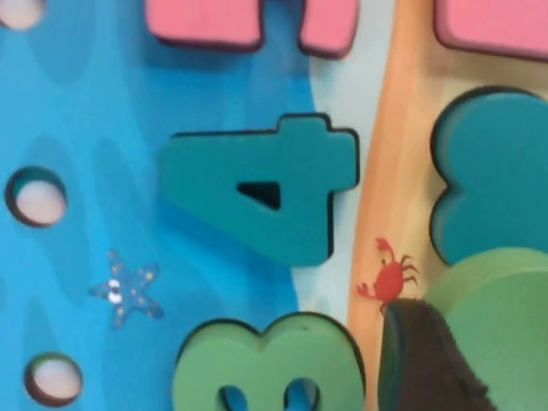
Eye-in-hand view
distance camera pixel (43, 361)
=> Approximately 5.8in.
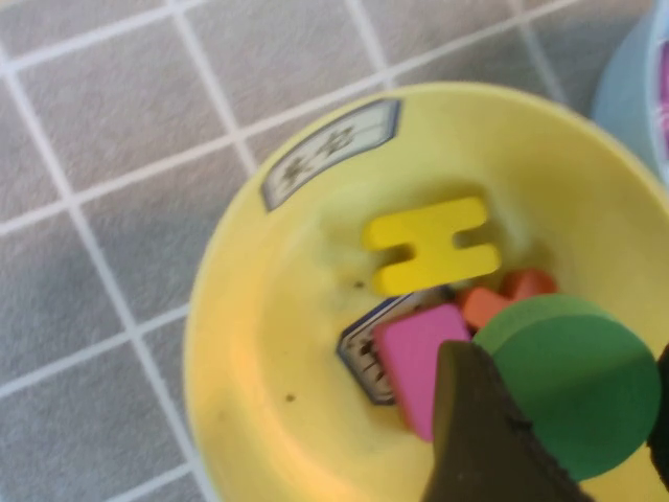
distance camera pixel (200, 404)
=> Approximately 5.2in.
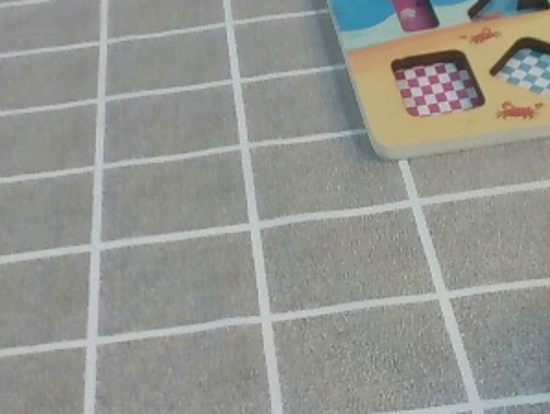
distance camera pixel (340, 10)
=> Approximately 16.0in.
